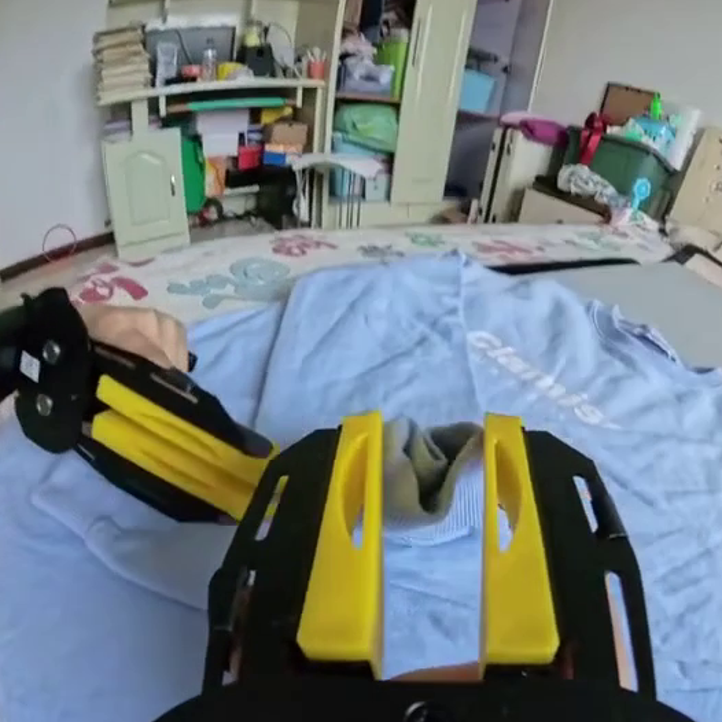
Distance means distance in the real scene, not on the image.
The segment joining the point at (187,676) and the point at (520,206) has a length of 2.830 m.
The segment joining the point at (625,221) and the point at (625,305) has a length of 1.393 m.
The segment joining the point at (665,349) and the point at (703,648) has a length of 0.453 m.
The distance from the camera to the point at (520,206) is 2.421 m.
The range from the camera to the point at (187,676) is 0.169 m.
